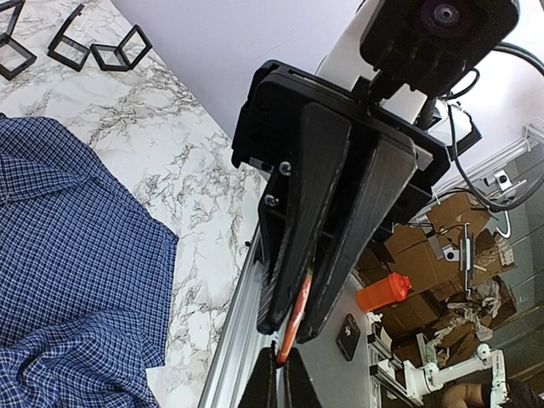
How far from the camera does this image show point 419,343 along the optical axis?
2.35 metres

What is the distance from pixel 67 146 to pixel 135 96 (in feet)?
0.74

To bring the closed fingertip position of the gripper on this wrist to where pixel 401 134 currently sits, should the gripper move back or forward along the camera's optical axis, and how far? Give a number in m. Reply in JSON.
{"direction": "forward", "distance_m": 0.018}

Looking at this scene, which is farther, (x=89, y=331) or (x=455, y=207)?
(x=455, y=207)

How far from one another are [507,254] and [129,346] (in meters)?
3.23

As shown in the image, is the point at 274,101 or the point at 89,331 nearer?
the point at 274,101

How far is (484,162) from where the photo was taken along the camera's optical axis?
65.0cm

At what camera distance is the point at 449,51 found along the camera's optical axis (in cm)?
6.7

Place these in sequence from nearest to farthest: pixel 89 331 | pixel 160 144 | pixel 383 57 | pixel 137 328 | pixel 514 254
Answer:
1. pixel 383 57
2. pixel 89 331
3. pixel 137 328
4. pixel 160 144
5. pixel 514 254

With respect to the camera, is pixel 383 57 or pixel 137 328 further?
pixel 137 328

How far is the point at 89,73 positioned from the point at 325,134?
493 mm

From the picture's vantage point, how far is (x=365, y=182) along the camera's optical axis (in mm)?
96

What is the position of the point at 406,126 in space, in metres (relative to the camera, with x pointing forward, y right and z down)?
(0.120, 0.060, -0.038)

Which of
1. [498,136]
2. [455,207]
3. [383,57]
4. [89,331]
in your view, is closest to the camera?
[383,57]

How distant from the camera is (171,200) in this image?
0.43 m

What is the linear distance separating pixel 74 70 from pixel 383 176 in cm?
50.7

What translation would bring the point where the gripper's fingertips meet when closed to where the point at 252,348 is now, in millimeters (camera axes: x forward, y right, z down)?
(310, -40, 158)

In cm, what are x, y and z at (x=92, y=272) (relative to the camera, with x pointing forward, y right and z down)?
(26.4, -20.3, 6.9)

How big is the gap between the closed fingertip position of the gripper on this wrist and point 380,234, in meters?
0.09

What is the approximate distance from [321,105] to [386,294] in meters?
0.82

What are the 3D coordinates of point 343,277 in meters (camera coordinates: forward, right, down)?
(0.086, 0.021, 0.021)

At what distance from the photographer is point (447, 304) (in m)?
2.66

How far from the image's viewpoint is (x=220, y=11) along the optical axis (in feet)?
1.85

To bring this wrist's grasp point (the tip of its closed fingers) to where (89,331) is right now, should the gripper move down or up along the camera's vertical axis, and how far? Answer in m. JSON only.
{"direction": "down", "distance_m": 0.043}

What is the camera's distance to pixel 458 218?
2.07m

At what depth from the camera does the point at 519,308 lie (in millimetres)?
2589

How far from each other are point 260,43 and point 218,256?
19.26 inches
